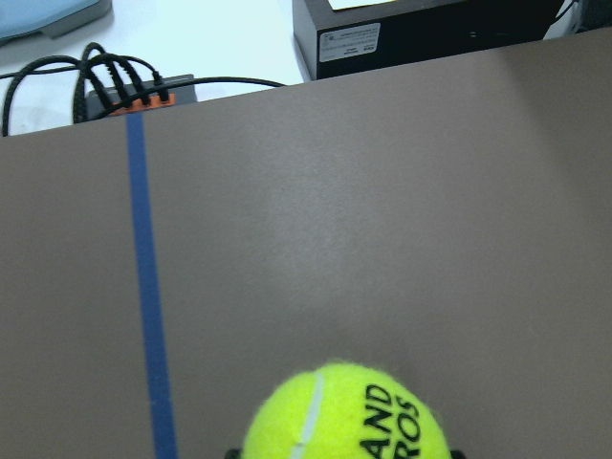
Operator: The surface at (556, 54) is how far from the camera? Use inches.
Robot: I'd say 11 in.
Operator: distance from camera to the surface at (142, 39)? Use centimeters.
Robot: Somewhere near 43 cm.
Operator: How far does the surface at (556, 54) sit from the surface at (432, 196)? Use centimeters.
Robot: The distance is about 14 cm.
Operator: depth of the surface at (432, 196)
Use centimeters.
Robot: 25 cm, roughly.
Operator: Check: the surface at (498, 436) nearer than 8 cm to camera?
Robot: No.
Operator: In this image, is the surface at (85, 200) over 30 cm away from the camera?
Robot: No.
